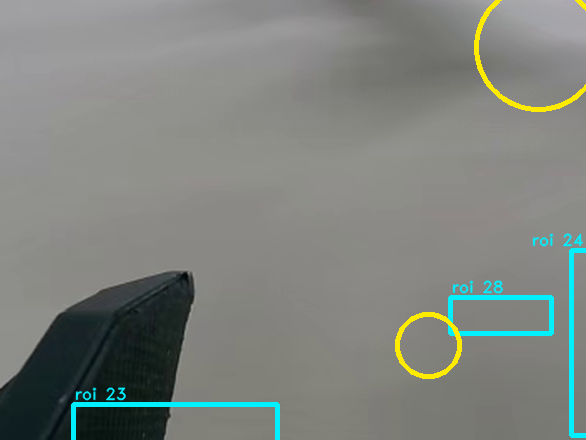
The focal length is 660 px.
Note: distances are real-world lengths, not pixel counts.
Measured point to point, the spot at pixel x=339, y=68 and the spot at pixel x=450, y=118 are 0.072m apart.
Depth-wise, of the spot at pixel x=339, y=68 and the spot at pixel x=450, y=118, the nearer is the spot at pixel x=450, y=118.
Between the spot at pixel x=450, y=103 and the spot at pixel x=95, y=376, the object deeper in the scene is the spot at pixel x=450, y=103.
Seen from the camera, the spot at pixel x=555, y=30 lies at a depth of 0.360m.
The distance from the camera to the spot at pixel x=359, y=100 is 0.291m.
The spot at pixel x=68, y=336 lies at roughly 0.075m from the camera.
